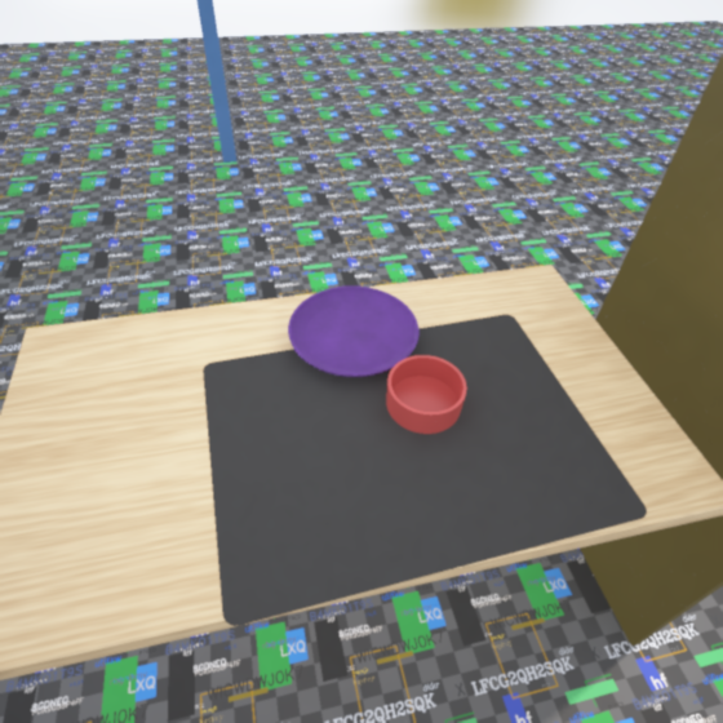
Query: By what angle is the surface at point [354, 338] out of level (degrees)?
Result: 0
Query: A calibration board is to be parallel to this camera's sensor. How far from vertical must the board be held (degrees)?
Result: 47
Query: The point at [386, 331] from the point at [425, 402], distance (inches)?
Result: 6.1
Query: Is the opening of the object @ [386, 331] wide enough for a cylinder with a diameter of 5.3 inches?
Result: Yes.
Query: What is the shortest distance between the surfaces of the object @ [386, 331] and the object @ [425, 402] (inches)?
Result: 0.5
